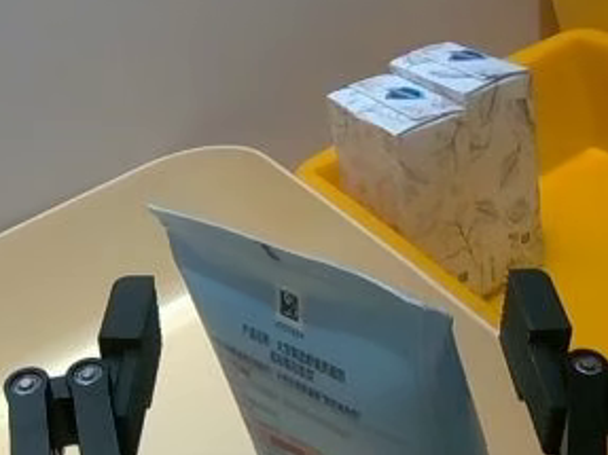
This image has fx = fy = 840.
deeper object, point (51,360) vs the light-blue tube @ (359,398) - point (51,360)
point (136,295) observed depth - 7.0 inches
range to point (445,409) - 5.9 inches
distance from camera to point (111,142) - 16.3 inches
measured depth of point (106,204) - 16.5 inches
depth reading for point (545,157) - 17.5 inches
